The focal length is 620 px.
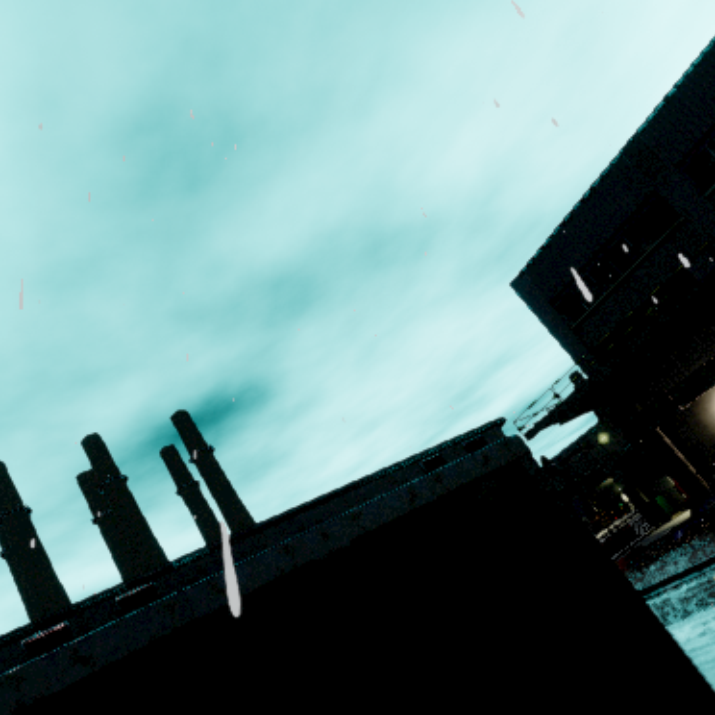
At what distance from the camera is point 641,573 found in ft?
80.3

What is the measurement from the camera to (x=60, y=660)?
1.67m

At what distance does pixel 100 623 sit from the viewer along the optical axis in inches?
71.7

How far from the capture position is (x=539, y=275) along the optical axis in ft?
111

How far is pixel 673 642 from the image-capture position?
2661 mm

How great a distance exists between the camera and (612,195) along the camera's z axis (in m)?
30.5

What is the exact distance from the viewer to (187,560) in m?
2.04

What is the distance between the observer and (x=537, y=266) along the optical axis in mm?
33838

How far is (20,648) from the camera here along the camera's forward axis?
1686 millimetres
